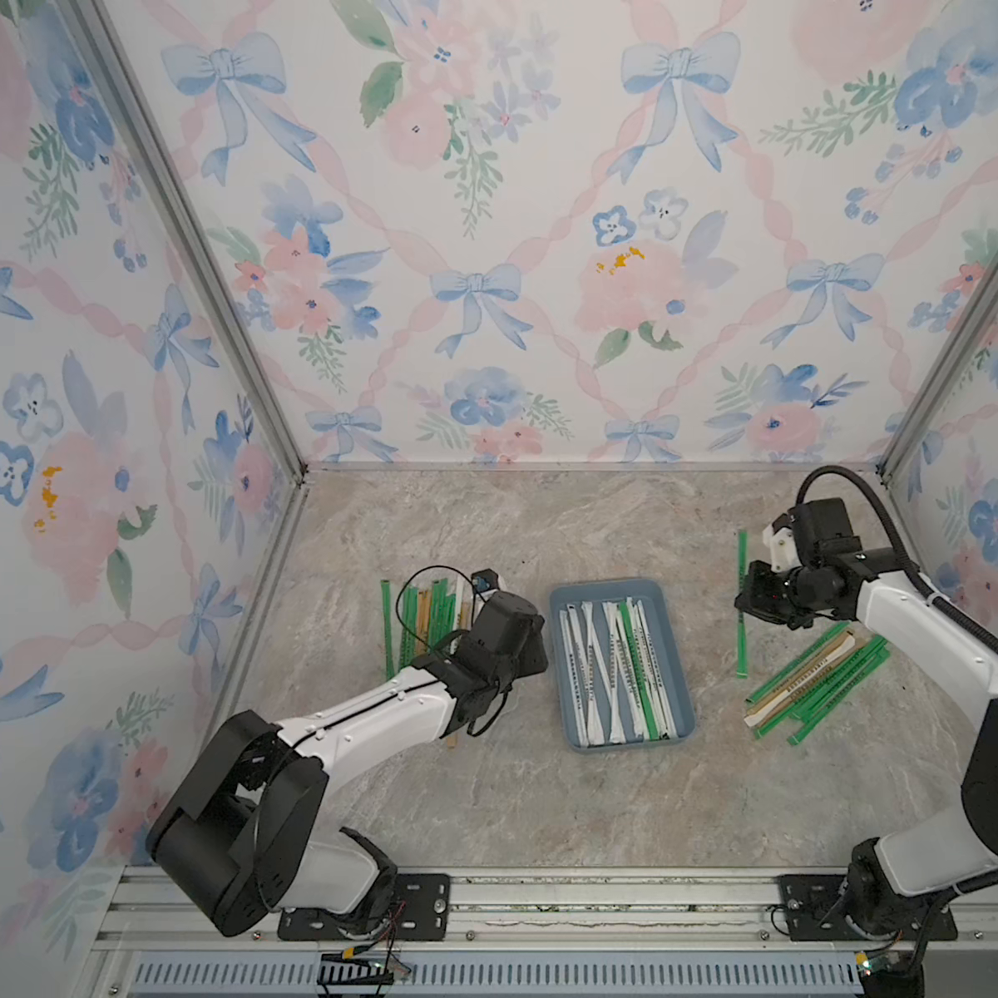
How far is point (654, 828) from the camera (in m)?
0.821
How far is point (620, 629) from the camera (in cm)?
99.3
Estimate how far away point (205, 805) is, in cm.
44.5
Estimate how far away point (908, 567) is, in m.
0.604
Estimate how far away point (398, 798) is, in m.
0.845
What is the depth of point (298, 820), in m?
0.434
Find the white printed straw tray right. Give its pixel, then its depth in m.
(668, 728), 0.897 m
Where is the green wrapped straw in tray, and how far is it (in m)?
(624, 611), 1.020 m
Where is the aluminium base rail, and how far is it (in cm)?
(710, 922), 75.3 cm
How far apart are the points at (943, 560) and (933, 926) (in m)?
0.603
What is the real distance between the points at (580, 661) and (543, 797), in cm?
20.7
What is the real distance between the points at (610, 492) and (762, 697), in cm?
46.6
